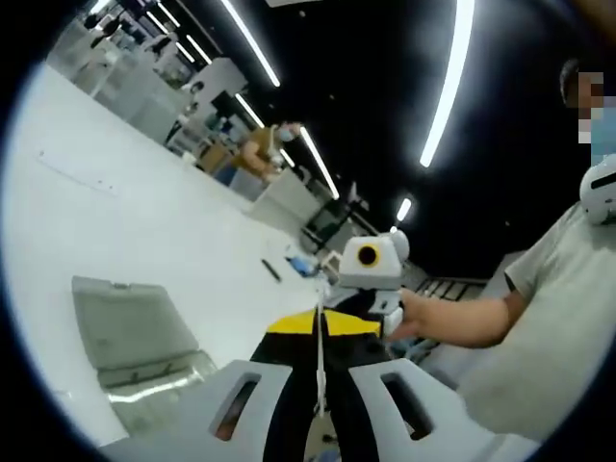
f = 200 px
Tell me the distance from the camera to the spot at [441, 76].
=> 5.2 feet.
Tell me the distance from the camera to the spot at [243, 63].
=> 11.5 feet.
Tell me the distance from the camera to the spot at [412, 84].
=> 6.6 feet.
Tell me the distance from the camera to the spot at [466, 176].
=> 8.1 feet.
Tell me the distance from the camera to the spot at [233, 57].
=> 10.9 feet.
Tell me the distance from the camera to the spot at [316, 329].
=> 0.3 feet.
How far from the camera would you say the spot at [448, 363] is?
=> 5.1 feet.
Say how far the spot at [243, 63] is from the spot at [466, 176].
=> 17.0 feet.
